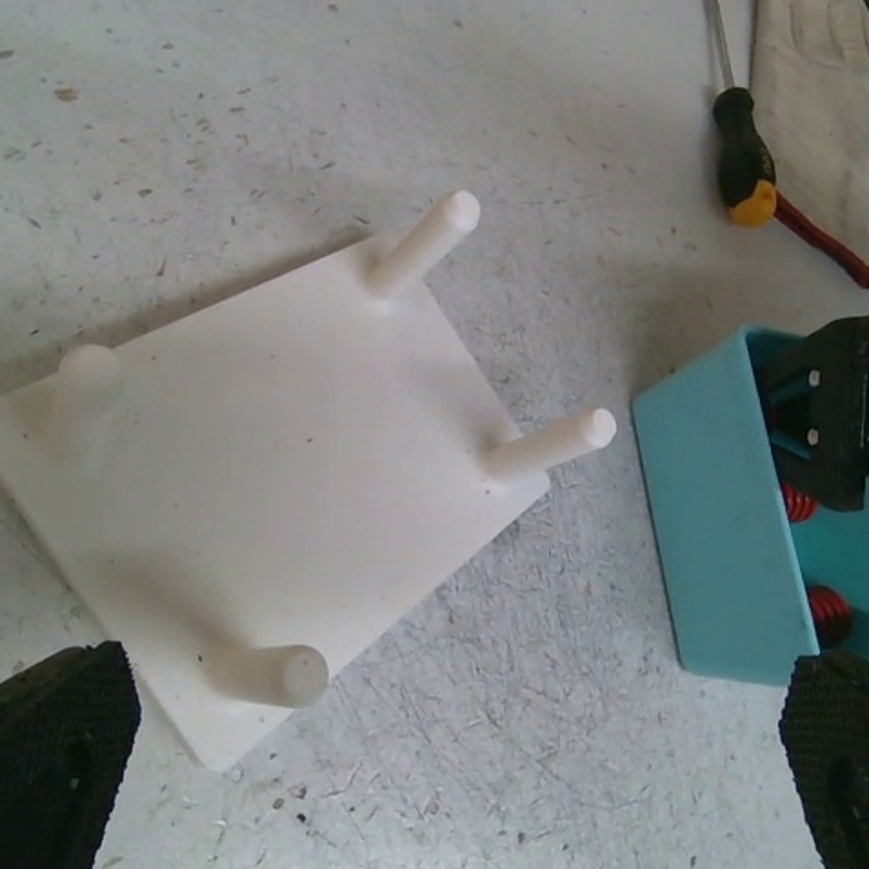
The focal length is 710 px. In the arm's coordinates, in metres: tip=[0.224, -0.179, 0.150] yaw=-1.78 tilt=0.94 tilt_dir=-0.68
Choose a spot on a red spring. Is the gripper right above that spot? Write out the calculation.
Red spring: pixel (833, 615)
Where the gripper would land: (294, 697)
Offset right in the picture ~ 0.270 m
Offset up in the picture ~ 0.037 m
Picture right, in the arm's axes = (cos(yaw), sin(yaw)) = (cos(-1.78), sin(-1.78)) = (-0.208, -0.978)
Picture up, in the arm's axes = (-sin(yaw), cos(yaw)) = (0.978, -0.208)
Move = offset right * picture right + offset up * picture up = 0.270 * (-0.208, -0.978) + 0.037 * (0.978, -0.208) = (-0.020, -0.272) m
Goal = tip + move = (0.224, -0.179) + (-0.020, -0.272) = (0.204, -0.451) m
Distance to move = sqrt((-0.020)**2 + (-0.272)**2) = 0.273 m
Lined up (within 0.02 m)? 0.273 >= 0.02, so no
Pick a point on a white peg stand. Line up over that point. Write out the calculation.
White peg stand: pixel (251, 482)
Where the gripper would land: (294, 697)
Offset right in the picture ~ -0.001 m
Offset up in the picture ~ 0.064 m
Picture right, in the arm's axes = (cos(yaw), sin(yaw)) = (cos(-1.78), sin(-1.78)) = (-0.208, -0.978)
Picture up, in the arm's axes = (-sin(yaw), cos(yaw)) = (0.978, -0.208)
Move = offset right * picture right + offset up * picture up = -0.001 * (-0.208, -0.978) + 0.064 * (0.978, -0.208) = (0.063, -0.012) m
Goal = tip + move = (0.224, -0.179) + (0.063, -0.012) = (0.287, -0.191) m
Distance to move = sqrt(0.063**2 + (-0.012)**2) = 0.064 m
Already lined up (within 0.02 m)? 0.064 >= 0.02, so no
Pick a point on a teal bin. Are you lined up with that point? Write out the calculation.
Teal bin: pixel (735, 560)
Where the gripper would land: (294, 697)
Offset right in the picture ~ 0.183 m
Offset up in the picture ~ 0.052 m
Picture right, in the arm's axes = (cos(yaw), sin(yaw)) = (cos(-1.78), sin(-1.78)) = (-0.208, -0.978)
Picture up, in the arm's axes = (-sin(yaw), cos(yaw)) = (0.978, -0.208)
Move = offset right * picture right + offset up * picture up = 0.183 * (-0.208, -0.978) + 0.052 * (0.978, -0.208) = (0.013, -0.190) m
Goal = tip + move = (0.224, -0.179) + (0.013, -0.190) = (0.237, -0.369) m
Distance to move = sqrt(0.013**2 + (-0.190)**2) = 0.190 m
Lined up (within 0.02 m)? 0.190 >= 0.02, so no
